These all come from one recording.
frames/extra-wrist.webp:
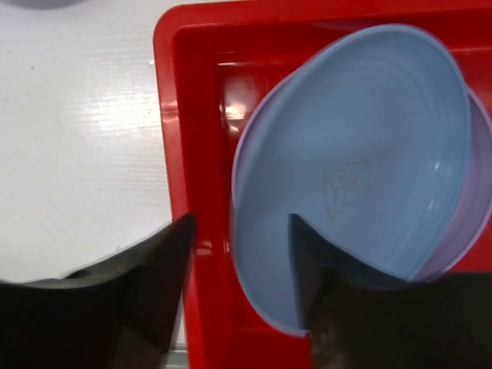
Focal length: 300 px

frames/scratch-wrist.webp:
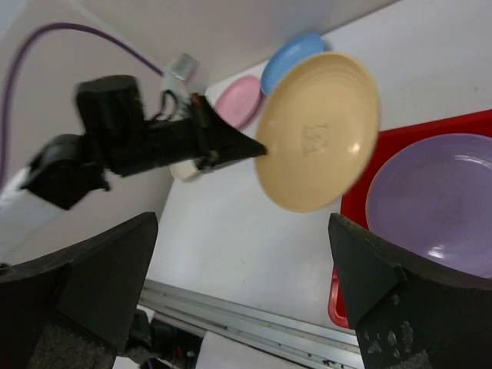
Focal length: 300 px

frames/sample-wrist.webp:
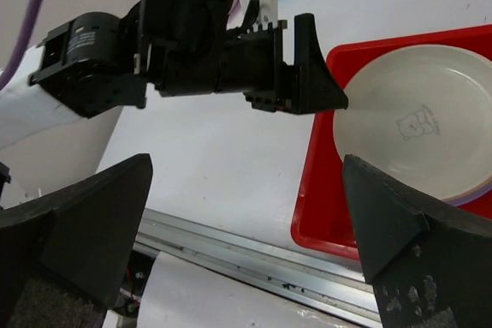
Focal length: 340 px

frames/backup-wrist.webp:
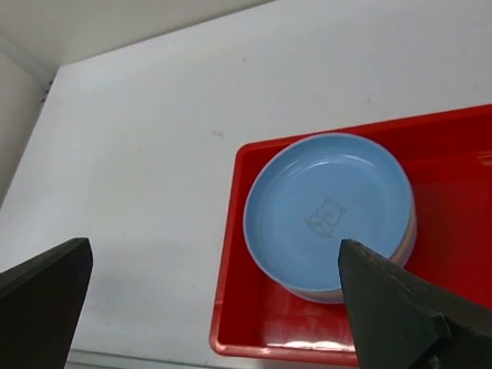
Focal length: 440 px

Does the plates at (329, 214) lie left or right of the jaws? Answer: right
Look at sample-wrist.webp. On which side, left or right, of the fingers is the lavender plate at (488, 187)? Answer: right
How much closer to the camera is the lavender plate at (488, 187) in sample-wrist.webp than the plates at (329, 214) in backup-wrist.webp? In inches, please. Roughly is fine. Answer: 7
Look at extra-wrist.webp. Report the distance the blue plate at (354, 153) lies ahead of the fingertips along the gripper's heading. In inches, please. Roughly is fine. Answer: 3
